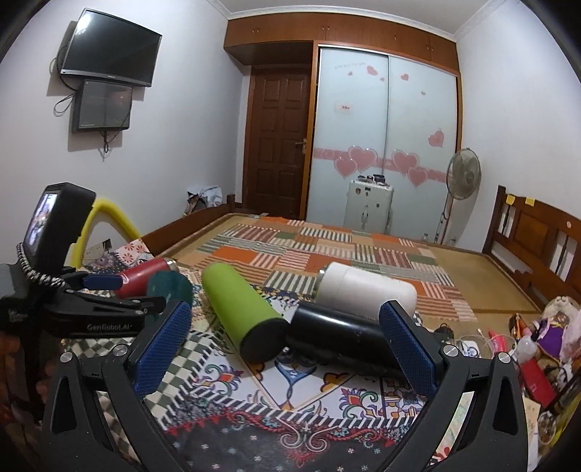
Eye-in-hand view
What is the distance between the spot at (360, 162) and the spot at (300, 117), measured point to point (metres)? Number only. 1.04
What is the distance between the spot at (399, 118) and the spot at (139, 161), measured point to point (metres)? Number only. 2.19
What is the distance between the spot at (155, 114) and the spot at (405, 179), measured point to point (metres)? Number only. 2.19
